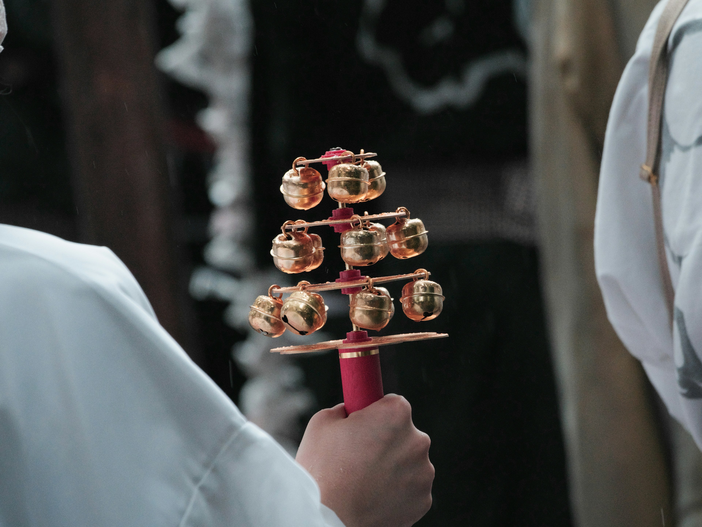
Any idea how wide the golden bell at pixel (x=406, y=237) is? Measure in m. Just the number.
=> 0.026
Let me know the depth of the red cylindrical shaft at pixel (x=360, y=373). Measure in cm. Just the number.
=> 68.4
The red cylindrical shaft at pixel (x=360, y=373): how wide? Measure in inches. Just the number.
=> 1.0
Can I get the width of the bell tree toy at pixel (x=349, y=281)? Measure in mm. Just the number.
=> 111
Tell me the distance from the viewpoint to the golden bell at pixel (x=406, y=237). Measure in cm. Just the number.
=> 67.5
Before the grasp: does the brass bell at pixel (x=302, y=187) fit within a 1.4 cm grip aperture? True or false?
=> False
